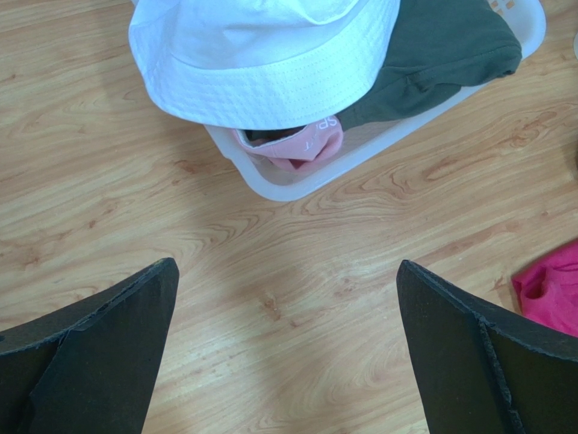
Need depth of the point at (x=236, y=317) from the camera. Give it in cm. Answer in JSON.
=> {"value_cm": 42.8}
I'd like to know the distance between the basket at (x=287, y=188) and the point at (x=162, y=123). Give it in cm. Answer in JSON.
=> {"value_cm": 18.1}
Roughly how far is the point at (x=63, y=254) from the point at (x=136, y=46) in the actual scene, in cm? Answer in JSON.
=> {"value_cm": 22.8}
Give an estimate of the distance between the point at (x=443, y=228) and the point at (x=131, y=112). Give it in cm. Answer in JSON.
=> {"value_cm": 38.4}
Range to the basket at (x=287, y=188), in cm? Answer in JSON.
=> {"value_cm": 34.0}
